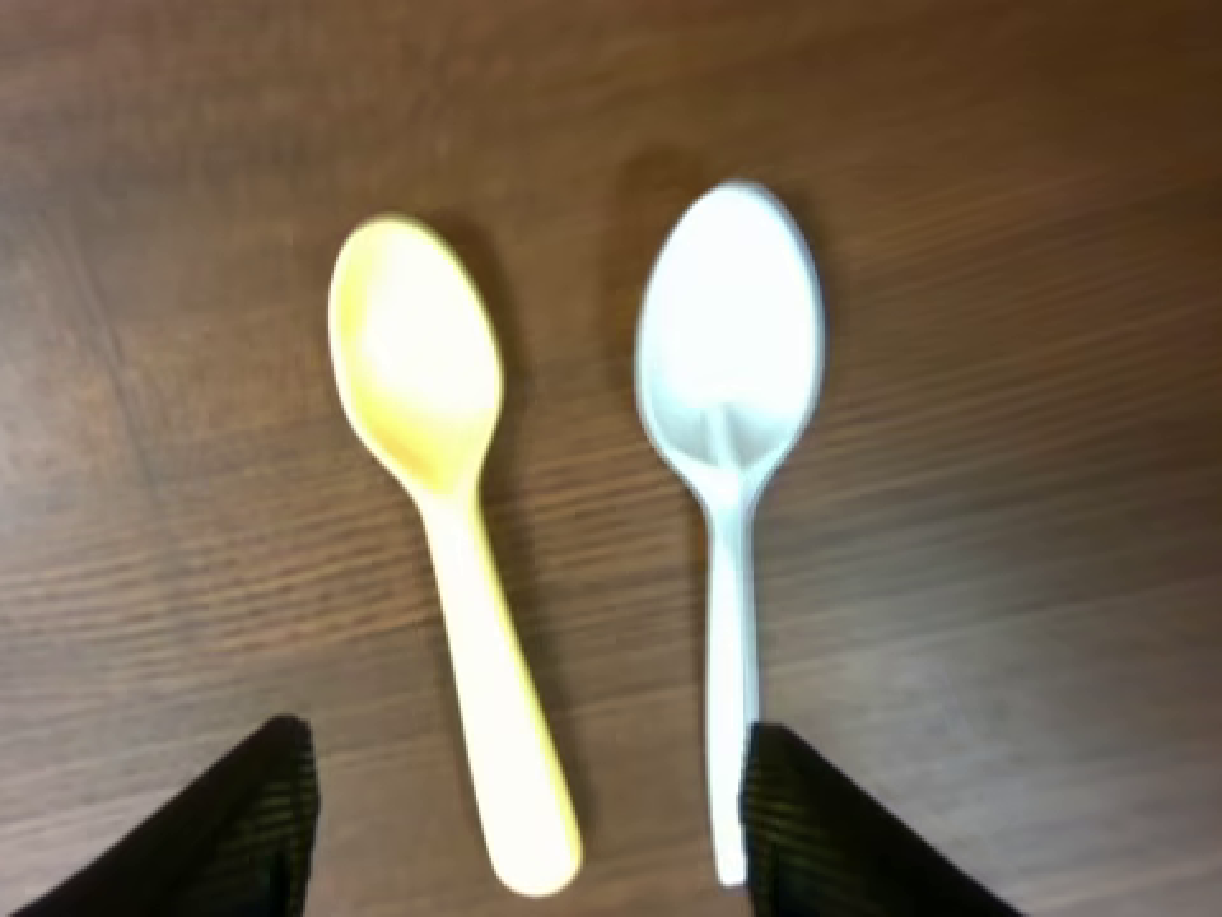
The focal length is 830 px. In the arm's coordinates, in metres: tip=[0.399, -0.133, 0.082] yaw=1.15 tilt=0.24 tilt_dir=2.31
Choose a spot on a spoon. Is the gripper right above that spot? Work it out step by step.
Spoon: at (413, 340)
Spot straight below the gripper: (489, 539)
Gap right in the picture ≈ -0.015 m
Gap up in the picture ≈ 0.041 m
Picture right, in the arm's axes = (cos(yaw), sin(yaw)) = (cos(1.15), sin(1.15)) = (0.408, 0.913)
Picture up, in the arm's axes = (-sin(yaw), cos(yaw)) = (-0.913, 0.408)
Move = gap right × picture right + gap up × picture up = -0.015 × (0.408, 0.913) + 0.041 × (-0.913, 0.408) = (-0.044, 0.003) m
Target = tip + move = (0.399, -0.133) + (-0.044, 0.003) = (0.355, -0.130) m
Distance to move = √((-0.044)² + 0.003²) = 0.044 m
Lined up (within 0.02 m)? 0.044 ≥ 0.02, so no
